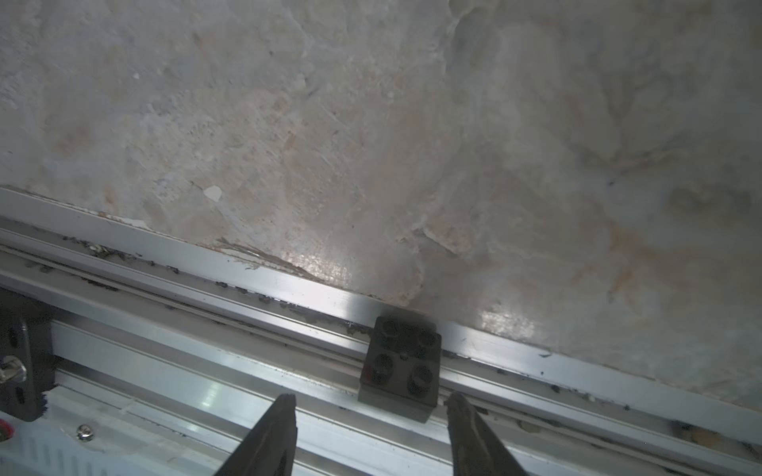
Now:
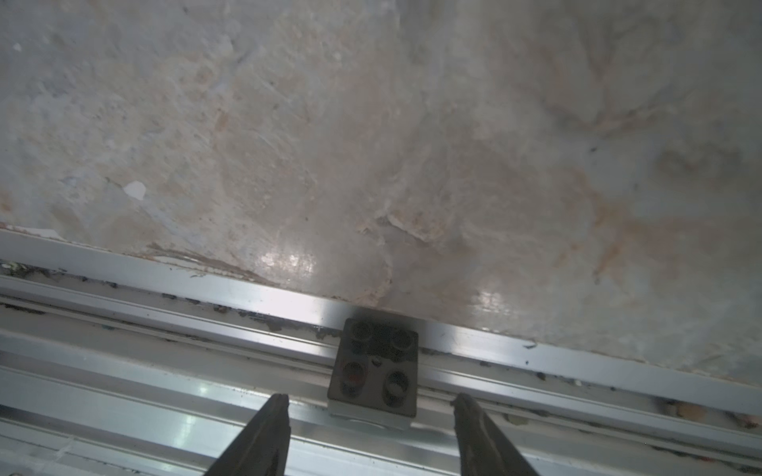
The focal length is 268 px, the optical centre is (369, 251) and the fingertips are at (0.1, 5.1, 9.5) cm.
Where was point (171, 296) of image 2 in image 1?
[223, 284]
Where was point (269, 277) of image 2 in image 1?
[316, 274]
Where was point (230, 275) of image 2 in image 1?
[283, 269]
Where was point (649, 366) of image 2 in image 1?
[659, 384]
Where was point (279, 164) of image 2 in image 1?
[334, 179]
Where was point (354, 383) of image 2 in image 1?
[384, 372]
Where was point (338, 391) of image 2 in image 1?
[369, 378]
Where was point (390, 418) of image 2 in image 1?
[414, 406]
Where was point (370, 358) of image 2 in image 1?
[398, 352]
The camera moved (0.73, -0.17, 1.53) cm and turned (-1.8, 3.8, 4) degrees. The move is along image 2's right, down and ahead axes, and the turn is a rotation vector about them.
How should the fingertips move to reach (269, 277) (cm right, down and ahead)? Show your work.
Match in image 1: (316, 274)
Lens distortion: small
With the camera's turn undone = (316, 274) rotated by (1.8, -3.8, -4) degrees = (299, 270)
Shift in x = 299 - 269 = 30 px
Pixels from centre = 299 - 369 = -70 px
Depth = (focal length · move right - pixels from centre · move ahead) / shift = (268 · 0.73 - (-70) · 1.53) / 30 = (195.64 - (-107.1)) / 30 = 302.74 / 30 = 10.1 cm
Right of the camera = (x - centre x) · depth / focal length = (269 - 369) · 10.1 / 268 = -3.8 cm
Down from the camera = (y - centre y) · depth / focal length = (277 - 251) · 10.1 / 268 = 1.0 cm
From the fingertips = (right, down, depth) - fingertips = (-3.8, 1.0, 10.1) - (0.1, 5.1, 9.5) = (-3.9, -4.1, 0.6) cm
Would the fingertips close on that exact spot? no
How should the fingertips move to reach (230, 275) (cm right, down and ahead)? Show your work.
Match in image 1: (283, 269)
Lens distortion: small
With the camera's turn undone = (283, 269) rotated by (1.8, -3.8, -4) degrees = (264, 268)
Shift in x = 264 - 230 = 34 px
Pixels from centre = 264 - 369 = -105 px
Depth = (focal length · move right - pixels from centre · move ahead) / shift = (268 · 0.73 - (-105) · 1.53) / 34 = (195.64 - (-160.65)) / 34 = 356.29 / 34 = 10.5 cm
Right of the camera = (x - centre x) · depth / focal length = (230 - 369) · 10.5 / 268 = -5.4 cm
Down from the camera = (y - centre y) · depth / focal length = (275 - 251) · 10.5 / 268 = 0.9 cm
From the fingertips = (right, down, depth) - fingertips = (-5.4, 0.9, 10.5) - (0.1, 5.1, 9.5) = (-5.5, -4.2, 1.0) cm
Would the fingertips close on that exact spot? no
